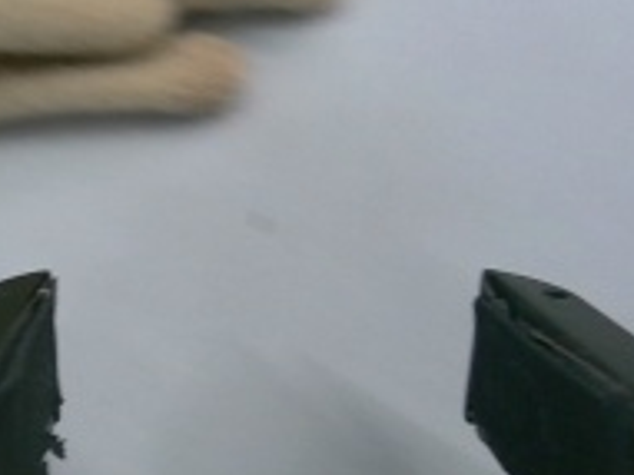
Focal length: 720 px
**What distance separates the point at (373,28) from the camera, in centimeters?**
I'd estimate 19.2 cm.

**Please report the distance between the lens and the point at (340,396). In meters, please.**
It's about 0.131 m away.

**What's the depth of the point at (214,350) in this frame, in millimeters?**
About 134 mm.

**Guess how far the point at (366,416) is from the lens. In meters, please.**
Close to 0.130 m.

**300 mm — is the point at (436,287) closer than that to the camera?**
yes

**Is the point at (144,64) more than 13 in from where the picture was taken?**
no

